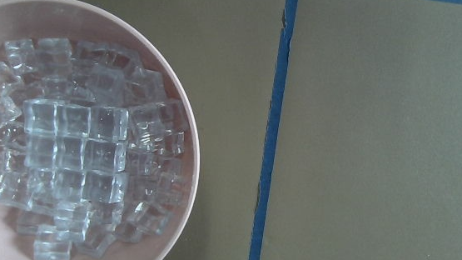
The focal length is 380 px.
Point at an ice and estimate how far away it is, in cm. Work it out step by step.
Position in the image: (50, 249)
Edges: (34, 242), (71, 242)
Span in pixels = 71 − 34 = 37 px
Actual span ≈ 2.7 cm
Depth = focal length × actual span ÷ span in pixels = 380 × 2.7 ÷ 37 = 27.7 cm
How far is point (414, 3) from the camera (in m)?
0.32
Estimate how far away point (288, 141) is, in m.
0.34
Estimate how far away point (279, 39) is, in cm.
33.0
